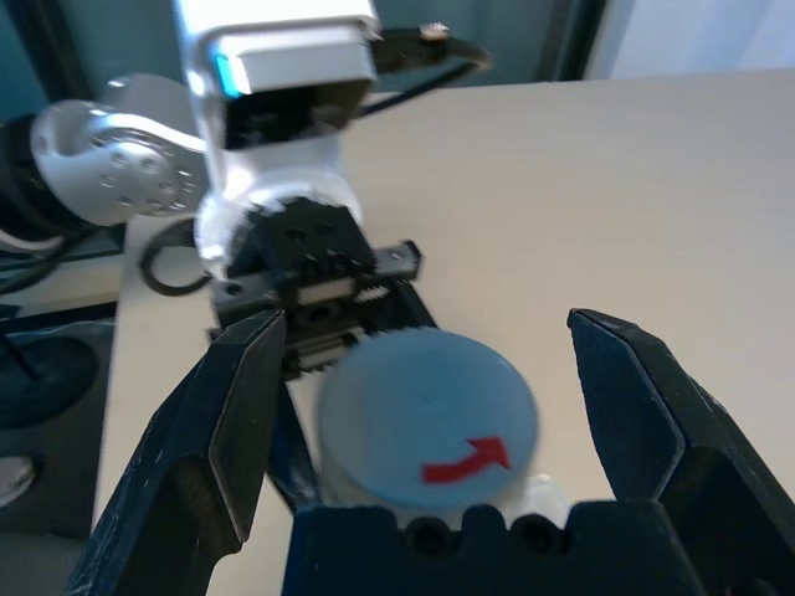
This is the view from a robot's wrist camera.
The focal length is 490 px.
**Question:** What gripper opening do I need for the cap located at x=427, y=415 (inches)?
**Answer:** approximately 2.0 inches

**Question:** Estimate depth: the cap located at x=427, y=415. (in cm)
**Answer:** approximately 11.1 centimetres

